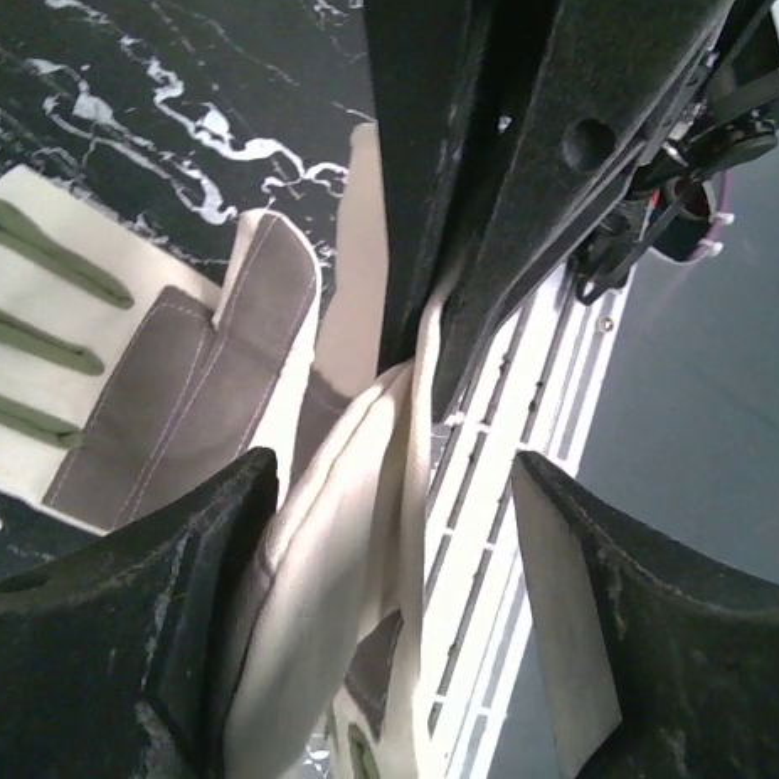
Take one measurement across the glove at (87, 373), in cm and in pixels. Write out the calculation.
Real size ≈ 14.5 cm
Endpoints: (61, 519), (114, 224)
Apparent size = √((114 − 61)² + (519 − 224)²) = 300 px
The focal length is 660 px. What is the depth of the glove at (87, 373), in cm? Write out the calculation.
Distance from the camera = focal length × real size / apparent size = 660 × 14.5 / 300 = 31.9 cm
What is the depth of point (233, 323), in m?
0.335
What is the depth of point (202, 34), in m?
0.369
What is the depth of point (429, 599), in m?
0.378
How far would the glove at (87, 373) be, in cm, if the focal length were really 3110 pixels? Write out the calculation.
Distance from the camera = focal length × real size / apparent size = 3110 × 14.5 / 300 = 150.3 cm
